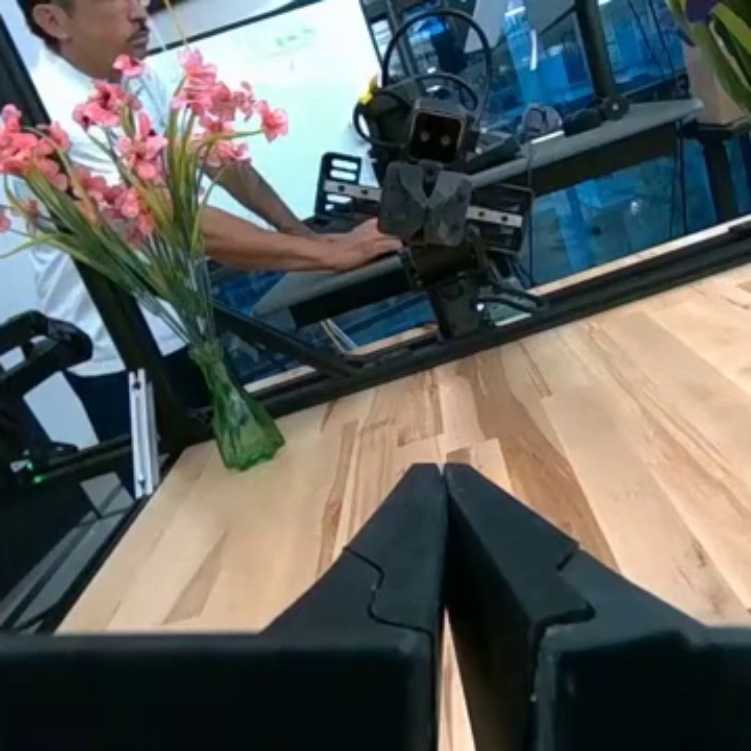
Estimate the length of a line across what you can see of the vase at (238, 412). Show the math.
Physical size ≈ 12.7 cm
Endpoints: (210, 343), (258, 461)
Apparent size = √((258 - 210)² + (461 - 343)²) = 127 px
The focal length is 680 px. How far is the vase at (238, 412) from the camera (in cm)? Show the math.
Depth = focal length · physical size / apparent size = 680 · 12.7 / 127 = 68.0 cm
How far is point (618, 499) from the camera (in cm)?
41.4
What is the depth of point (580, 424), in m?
0.52
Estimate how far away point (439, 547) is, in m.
0.08
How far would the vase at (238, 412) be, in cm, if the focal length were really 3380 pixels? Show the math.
Depth = focal length · physical size / apparent size = 3380 · 12.7 / 127 = 338.0 cm
